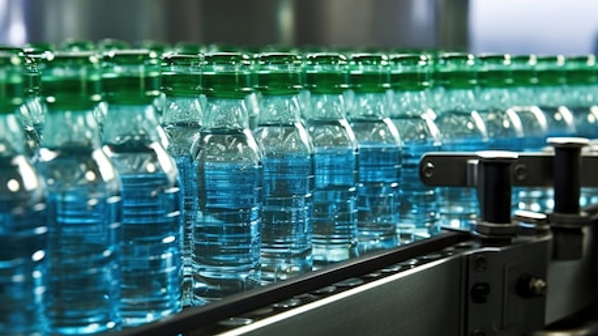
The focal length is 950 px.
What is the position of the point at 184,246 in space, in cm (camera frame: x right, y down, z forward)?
(-14, 9, 114)

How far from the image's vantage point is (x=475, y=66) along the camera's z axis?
5.53 feet

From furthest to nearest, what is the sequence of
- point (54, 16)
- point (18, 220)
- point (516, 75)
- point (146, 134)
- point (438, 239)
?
point (54, 16)
point (516, 75)
point (438, 239)
point (146, 134)
point (18, 220)

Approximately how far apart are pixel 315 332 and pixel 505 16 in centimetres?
443

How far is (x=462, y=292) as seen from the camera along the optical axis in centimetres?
139

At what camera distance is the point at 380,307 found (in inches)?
46.8

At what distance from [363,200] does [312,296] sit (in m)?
0.31

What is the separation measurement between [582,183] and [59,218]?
3.27 feet

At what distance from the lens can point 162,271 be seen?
0.99 meters

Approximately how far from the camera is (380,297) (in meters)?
1.19

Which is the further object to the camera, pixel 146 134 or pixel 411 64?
pixel 411 64

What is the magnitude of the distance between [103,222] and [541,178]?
2.87ft

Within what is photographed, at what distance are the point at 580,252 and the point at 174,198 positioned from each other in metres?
0.85

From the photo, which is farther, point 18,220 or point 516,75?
point 516,75

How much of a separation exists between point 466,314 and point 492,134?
0.44 m

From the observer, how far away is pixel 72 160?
89 centimetres

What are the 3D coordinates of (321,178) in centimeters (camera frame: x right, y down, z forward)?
(3, 1, 133)

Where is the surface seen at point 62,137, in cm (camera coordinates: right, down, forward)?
(-22, -3, 89)

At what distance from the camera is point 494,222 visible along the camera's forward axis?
1439 mm

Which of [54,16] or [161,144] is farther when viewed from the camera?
[54,16]

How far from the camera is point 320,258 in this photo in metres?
1.28

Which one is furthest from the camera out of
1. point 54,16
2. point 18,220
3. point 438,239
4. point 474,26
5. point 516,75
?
point 474,26

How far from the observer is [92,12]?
3.70 m
